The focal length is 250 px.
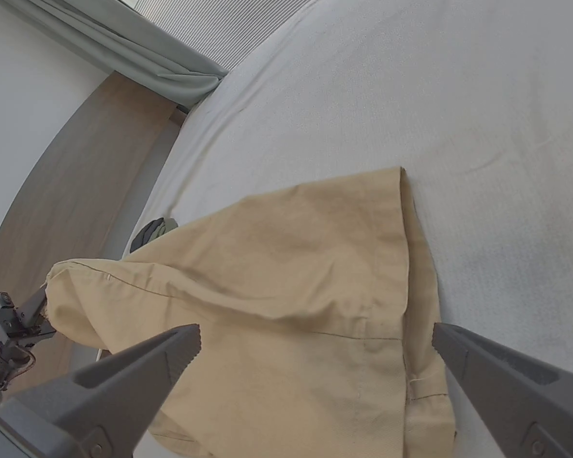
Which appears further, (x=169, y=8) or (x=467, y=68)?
(x=169, y=8)

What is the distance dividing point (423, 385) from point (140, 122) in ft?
4.522

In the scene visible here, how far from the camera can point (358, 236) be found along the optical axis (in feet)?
0.472

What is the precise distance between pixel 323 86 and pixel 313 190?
21.5 cm

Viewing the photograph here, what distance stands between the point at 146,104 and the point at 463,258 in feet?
4.721

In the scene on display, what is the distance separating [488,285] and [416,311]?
3.9 cm

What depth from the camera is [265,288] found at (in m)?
0.168

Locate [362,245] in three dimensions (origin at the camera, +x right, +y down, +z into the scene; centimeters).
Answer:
(4.3, 1.0, 14.0)

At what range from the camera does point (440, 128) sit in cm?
15.2

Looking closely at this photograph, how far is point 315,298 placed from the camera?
14.2 centimetres

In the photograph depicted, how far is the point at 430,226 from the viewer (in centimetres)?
13.6

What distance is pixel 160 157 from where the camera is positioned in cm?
113.8

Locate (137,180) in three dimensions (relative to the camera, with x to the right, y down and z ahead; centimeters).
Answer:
(-67.2, -20.2, 103.2)

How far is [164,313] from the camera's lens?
205mm

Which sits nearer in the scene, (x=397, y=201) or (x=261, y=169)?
(x=397, y=201)

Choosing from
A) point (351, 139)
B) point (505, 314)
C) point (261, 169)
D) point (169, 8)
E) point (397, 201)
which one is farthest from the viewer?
point (169, 8)

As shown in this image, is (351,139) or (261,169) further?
(261,169)

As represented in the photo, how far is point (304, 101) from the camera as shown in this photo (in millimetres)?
330

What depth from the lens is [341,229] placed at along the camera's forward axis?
153 mm

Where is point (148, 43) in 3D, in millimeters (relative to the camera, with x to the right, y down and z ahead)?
(-655, -813, 889)

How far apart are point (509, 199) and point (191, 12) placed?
4.337 ft

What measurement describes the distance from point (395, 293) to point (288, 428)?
9.3cm

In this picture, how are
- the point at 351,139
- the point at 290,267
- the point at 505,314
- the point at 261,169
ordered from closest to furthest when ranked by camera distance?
the point at 505,314, the point at 290,267, the point at 351,139, the point at 261,169
